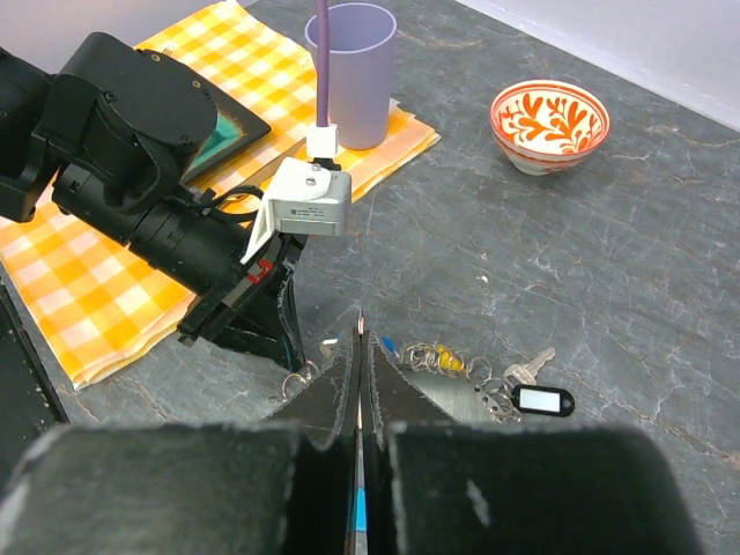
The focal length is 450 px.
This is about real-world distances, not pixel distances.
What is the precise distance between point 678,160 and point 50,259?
2.185ft

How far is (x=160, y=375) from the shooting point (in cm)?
38.6

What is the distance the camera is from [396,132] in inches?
20.69

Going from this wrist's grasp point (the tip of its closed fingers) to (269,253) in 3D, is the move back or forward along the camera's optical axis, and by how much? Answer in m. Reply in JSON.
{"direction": "forward", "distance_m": 0.129}

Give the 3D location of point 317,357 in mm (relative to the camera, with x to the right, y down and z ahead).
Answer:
(-43, 68, 386)

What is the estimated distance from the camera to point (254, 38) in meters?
0.656

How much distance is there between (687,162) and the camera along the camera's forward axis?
478mm

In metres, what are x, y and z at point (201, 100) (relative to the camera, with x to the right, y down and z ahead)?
(-0.089, -0.096, 0.241)

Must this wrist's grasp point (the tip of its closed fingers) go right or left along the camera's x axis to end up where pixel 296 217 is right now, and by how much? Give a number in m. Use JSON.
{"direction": "left", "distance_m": 0.039}

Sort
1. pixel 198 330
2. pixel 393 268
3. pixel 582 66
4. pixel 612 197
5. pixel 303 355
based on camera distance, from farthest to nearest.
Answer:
1. pixel 582 66
2. pixel 612 197
3. pixel 393 268
4. pixel 303 355
5. pixel 198 330

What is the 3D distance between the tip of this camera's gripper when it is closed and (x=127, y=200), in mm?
182

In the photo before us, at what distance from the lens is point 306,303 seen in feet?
1.363

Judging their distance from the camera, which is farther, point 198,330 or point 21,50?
point 21,50

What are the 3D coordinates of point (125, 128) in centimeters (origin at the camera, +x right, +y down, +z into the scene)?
(-11.8, -7.3, 21.9)

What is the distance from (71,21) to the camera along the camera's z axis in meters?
0.623

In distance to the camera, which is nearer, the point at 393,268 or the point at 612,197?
the point at 393,268

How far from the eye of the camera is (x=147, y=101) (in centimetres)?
22.5

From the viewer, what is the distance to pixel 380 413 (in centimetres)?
8.4

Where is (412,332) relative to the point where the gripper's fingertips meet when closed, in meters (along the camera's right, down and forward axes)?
(0.040, 0.026, 0.244)

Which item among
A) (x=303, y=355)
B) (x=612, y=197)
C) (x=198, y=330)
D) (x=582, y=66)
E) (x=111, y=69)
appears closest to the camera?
(x=111, y=69)

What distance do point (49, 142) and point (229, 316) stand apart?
0.465ft

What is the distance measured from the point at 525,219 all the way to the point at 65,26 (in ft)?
2.198

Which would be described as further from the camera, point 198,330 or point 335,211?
point 198,330

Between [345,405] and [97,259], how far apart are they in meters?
0.453

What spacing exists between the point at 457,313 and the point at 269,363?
168mm

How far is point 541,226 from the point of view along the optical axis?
44.6 centimetres

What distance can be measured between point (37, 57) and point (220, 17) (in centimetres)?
25.8
